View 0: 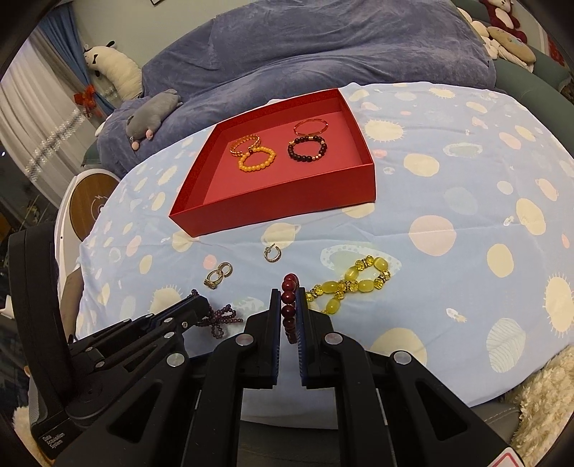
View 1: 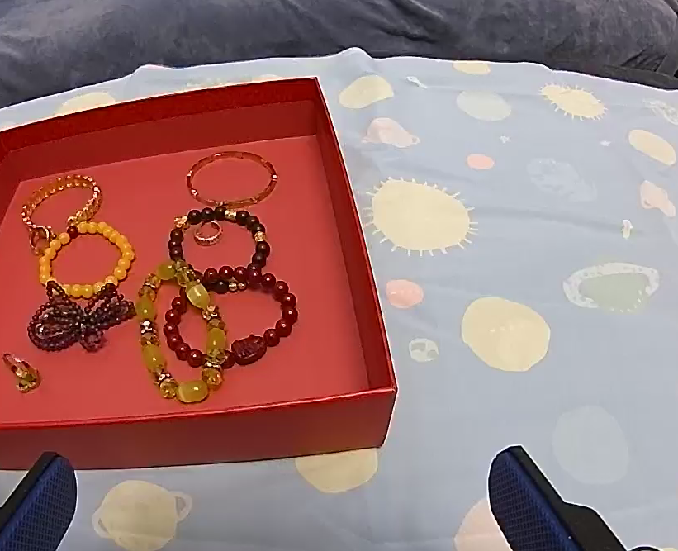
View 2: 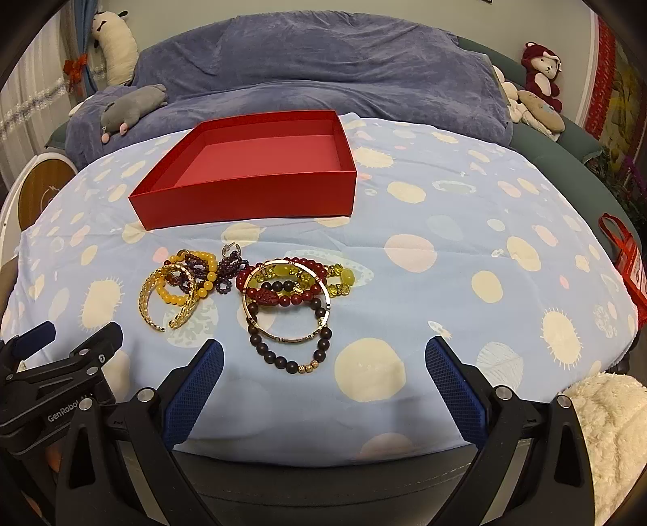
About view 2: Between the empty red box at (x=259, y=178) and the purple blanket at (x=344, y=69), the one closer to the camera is the empty red box.
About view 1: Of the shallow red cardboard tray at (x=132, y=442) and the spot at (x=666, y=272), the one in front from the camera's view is the shallow red cardboard tray at (x=132, y=442).
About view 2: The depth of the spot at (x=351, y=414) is 131 millimeters.
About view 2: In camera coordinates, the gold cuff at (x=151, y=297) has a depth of 181 millimeters.
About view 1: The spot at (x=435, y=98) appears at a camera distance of 404 millimeters.
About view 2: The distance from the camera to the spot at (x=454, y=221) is 248 millimeters.
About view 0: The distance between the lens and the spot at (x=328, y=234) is 216 millimeters.
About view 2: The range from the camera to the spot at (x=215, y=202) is 219 millimeters.
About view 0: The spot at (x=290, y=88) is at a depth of 757 millimeters.
